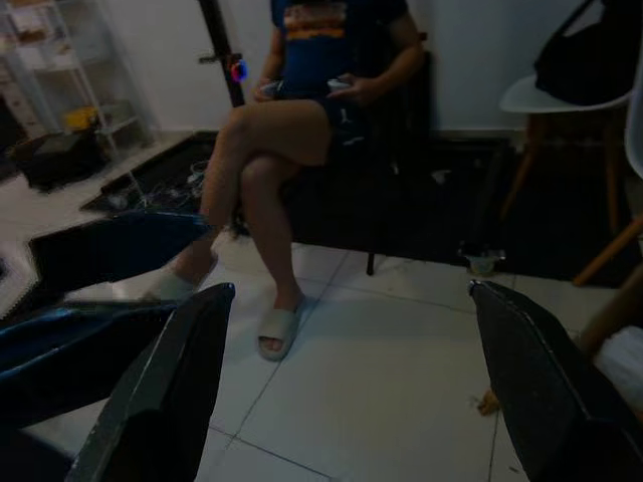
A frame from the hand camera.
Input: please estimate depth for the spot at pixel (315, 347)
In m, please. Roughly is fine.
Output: The depth is 1.08 m.
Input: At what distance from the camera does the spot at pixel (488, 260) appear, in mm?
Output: It's roughly 1160 mm from the lens.
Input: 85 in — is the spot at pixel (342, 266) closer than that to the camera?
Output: yes
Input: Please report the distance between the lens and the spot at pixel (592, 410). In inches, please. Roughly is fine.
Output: I'd estimate 3 in.
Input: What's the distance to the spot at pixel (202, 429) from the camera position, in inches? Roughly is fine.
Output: The depth is 3 in.
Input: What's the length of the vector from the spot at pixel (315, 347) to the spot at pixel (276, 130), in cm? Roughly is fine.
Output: About 57 cm.
